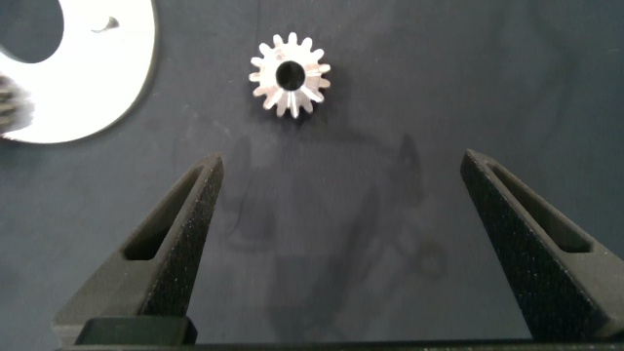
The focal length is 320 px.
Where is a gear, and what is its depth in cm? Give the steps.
Pixel: (289, 78)
Endpoints: (290, 34), (290, 111)
Size in pixels = 111 − 34 = 77 px
True size ≈ 3.9 cm
Distance = focal length × true size ÷ size in pixels = 320 × 3.9 ÷ 77 = 16.2 cm
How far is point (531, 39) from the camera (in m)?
0.18
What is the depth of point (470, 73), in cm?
19.0
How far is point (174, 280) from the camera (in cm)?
8.0
